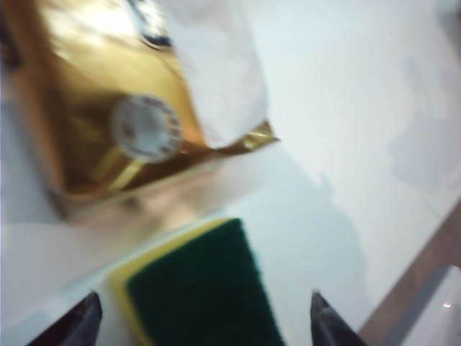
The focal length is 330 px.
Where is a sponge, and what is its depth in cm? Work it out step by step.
Pixel: (192, 292)
Edges: (130, 324), (258, 279)
Size in the image = √((258 - 130)² + (324 - 279)²) = 136 px
Physical size ≈ 6.7 cm
Depth = focal length × physical size / size in the image = 330 × 6.7 / 136 = 16.3 cm
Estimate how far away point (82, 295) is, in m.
0.148
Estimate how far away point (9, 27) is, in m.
0.103
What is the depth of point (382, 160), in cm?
33.8
